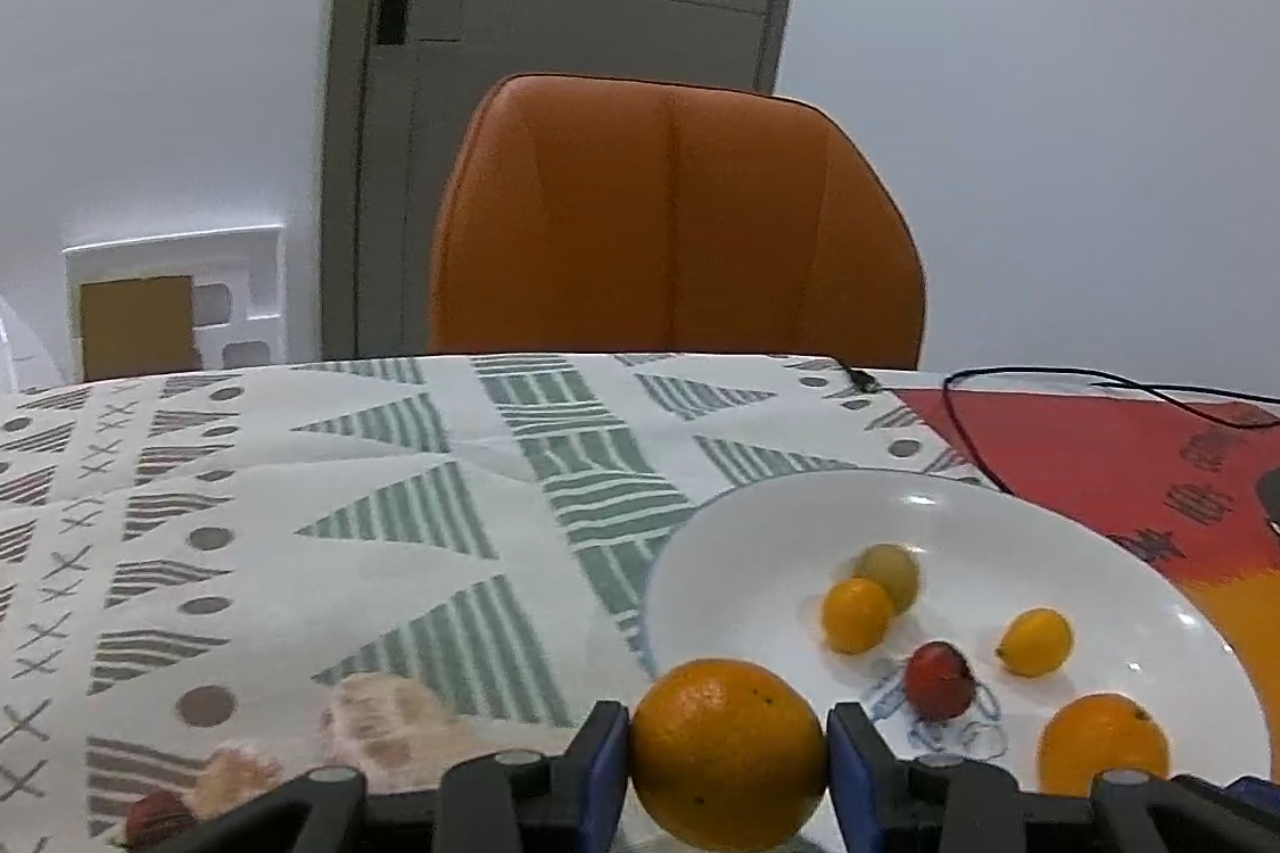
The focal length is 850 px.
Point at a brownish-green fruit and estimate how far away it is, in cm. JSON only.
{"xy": [884, 564], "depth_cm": 29.7}
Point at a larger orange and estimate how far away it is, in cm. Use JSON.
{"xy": [726, 748], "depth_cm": 12.4}
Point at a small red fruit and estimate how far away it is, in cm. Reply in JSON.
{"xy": [941, 687], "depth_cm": 25.5}
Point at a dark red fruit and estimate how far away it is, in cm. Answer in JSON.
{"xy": [157, 816], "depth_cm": 16.1}
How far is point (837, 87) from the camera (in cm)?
140.0
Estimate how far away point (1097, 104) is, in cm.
88.7
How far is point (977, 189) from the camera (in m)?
1.122
